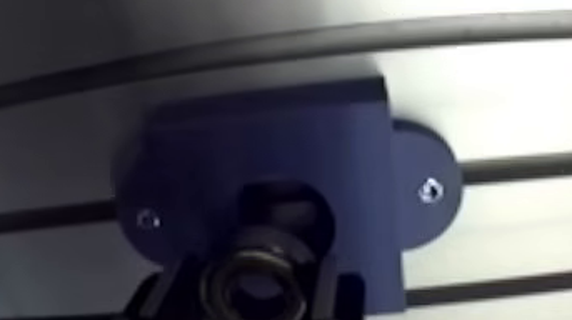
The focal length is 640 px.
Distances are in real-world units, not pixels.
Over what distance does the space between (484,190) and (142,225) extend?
119mm

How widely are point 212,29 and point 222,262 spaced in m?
0.075

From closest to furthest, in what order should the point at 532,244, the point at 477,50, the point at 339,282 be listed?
the point at 339,282 < the point at 477,50 < the point at 532,244

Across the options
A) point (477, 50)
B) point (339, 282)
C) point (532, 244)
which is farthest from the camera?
point (532, 244)

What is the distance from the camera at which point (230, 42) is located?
205mm

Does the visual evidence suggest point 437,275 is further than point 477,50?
Yes

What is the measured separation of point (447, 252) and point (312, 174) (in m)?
0.068

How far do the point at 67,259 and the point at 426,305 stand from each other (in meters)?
0.141

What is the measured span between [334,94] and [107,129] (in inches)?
3.21

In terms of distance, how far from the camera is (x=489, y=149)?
8.17 inches

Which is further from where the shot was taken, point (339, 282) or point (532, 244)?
point (532, 244)

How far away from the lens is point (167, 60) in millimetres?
211

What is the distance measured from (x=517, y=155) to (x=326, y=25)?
7.8cm

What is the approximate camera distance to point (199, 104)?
7.97 inches

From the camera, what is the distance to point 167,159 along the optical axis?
0.192 metres

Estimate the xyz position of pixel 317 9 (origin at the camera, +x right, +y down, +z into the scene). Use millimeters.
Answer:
(9, -47, 195)

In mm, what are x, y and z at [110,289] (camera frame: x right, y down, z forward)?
(-70, 50, 244)

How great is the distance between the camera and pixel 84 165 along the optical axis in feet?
0.732

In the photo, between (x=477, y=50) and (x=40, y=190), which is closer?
(x=477, y=50)

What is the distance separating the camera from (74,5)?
0.200 meters

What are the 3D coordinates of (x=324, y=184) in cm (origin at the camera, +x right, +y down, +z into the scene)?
(1.1, 0.7, 19.0)

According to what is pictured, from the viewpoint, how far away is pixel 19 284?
0.813ft

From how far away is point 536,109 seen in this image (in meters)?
0.200
